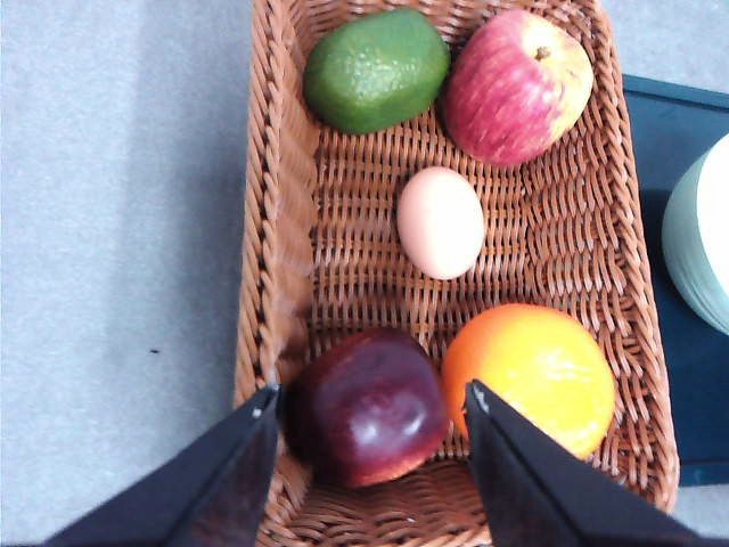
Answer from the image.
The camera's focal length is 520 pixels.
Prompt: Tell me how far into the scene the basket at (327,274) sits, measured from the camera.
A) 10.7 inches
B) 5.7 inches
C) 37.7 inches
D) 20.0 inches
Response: A

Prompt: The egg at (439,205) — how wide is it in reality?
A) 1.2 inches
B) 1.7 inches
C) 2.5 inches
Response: B

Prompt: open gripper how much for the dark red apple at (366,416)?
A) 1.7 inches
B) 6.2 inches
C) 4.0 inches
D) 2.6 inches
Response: D

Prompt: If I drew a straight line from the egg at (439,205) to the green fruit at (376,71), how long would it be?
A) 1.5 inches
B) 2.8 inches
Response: B

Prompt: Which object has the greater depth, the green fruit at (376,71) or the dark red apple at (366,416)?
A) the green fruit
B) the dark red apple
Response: A

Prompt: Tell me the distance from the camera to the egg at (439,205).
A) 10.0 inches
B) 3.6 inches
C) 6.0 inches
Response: A

